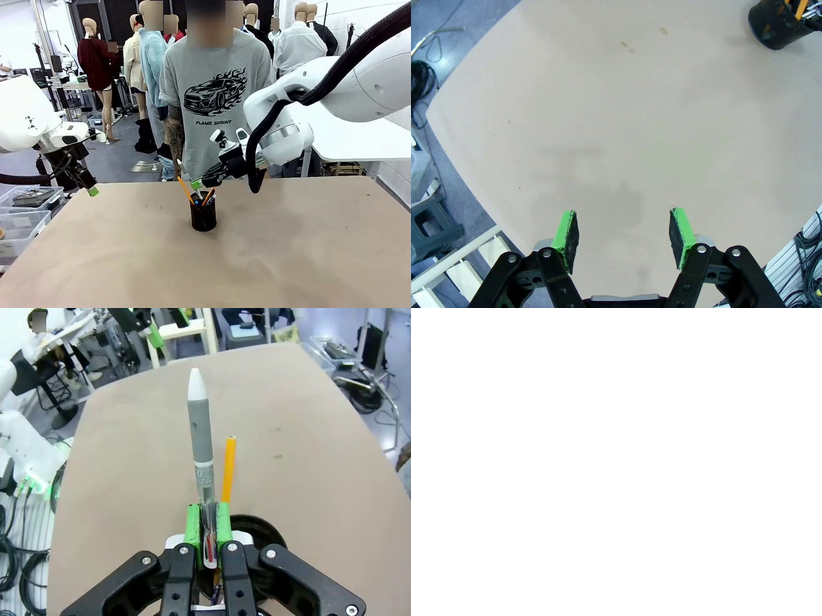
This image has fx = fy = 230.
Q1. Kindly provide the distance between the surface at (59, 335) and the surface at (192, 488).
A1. Somewhere around 2.07 m.

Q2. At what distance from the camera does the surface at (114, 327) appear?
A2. Somewhere near 1.79 m.

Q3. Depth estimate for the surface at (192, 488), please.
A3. Maybe 0.34 m.

